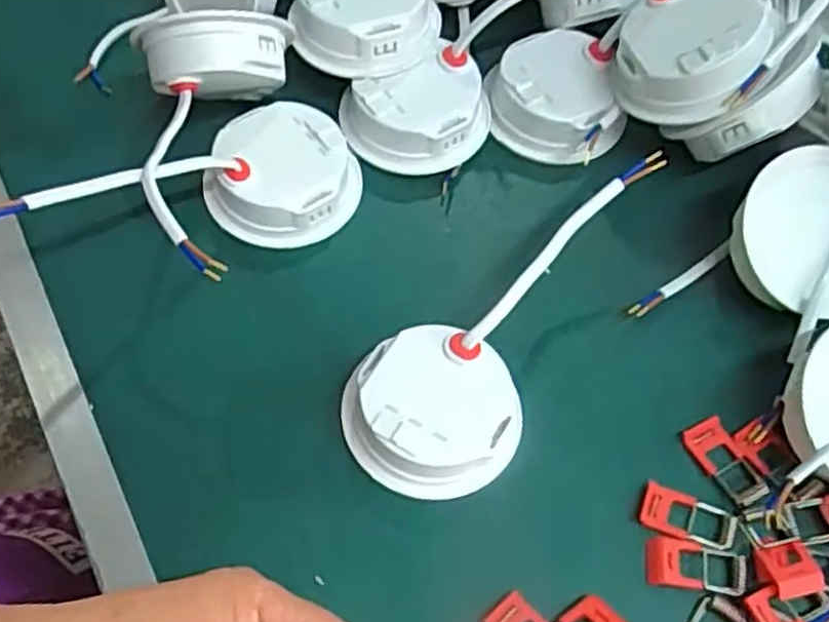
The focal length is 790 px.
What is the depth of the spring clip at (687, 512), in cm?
30.7
